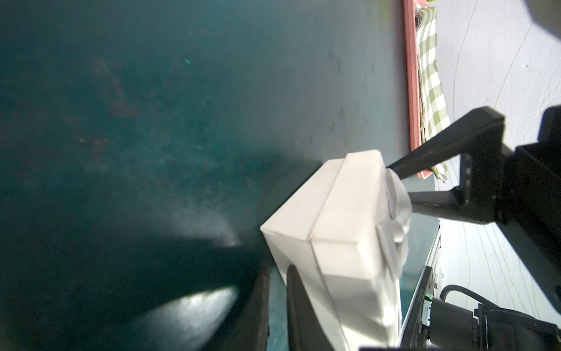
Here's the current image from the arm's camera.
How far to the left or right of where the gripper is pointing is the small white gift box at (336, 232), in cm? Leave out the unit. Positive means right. 2.2
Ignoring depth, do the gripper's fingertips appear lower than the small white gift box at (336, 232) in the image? yes
